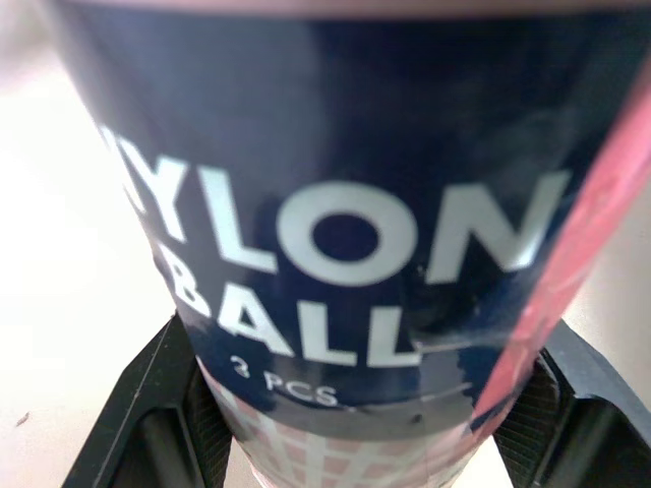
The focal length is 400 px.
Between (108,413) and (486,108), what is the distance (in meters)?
0.06

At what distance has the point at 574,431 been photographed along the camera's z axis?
0.06 m

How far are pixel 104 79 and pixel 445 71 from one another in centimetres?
3.5

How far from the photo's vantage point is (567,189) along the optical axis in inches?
1.72

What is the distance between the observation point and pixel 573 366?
61 mm

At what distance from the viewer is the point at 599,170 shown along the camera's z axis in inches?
1.73

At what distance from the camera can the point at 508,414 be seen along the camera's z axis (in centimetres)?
6.9

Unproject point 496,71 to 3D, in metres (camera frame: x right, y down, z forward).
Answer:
(0.014, -0.015, 0.034)

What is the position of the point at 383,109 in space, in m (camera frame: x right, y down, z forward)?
(0.005, -0.012, 0.035)

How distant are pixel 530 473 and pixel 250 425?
0.154 ft

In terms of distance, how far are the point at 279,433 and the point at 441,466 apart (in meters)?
0.03

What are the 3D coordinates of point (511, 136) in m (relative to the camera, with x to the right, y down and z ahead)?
(0.018, -0.010, 0.038)

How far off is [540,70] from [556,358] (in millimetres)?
47

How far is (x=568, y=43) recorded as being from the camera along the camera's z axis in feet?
0.11

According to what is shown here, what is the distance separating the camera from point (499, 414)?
0.216 feet

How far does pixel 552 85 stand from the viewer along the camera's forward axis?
3.6 cm

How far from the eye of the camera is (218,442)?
7.1 centimetres
